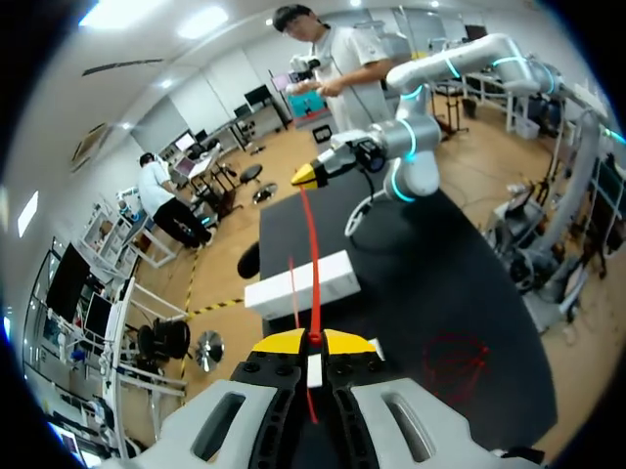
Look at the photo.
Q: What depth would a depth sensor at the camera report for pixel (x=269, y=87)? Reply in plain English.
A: 3.70m, roughly.
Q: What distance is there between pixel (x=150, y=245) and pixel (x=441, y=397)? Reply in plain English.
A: Straight line: 4.91m.
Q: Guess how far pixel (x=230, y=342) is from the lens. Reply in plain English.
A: Close to 1.43m.
